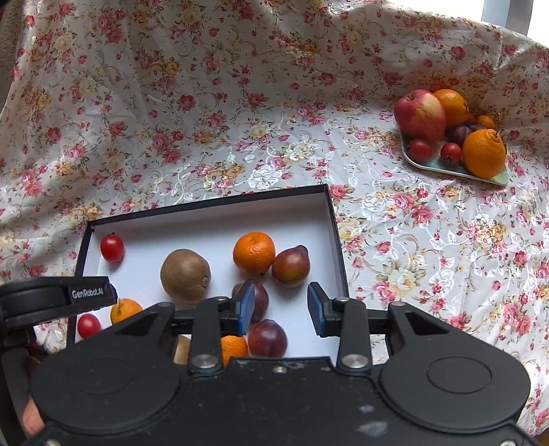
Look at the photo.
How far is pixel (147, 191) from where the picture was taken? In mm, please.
350 millimeters.

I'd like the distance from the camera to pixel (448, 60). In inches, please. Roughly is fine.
11 inches.

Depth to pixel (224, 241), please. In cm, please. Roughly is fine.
28 centimeters.

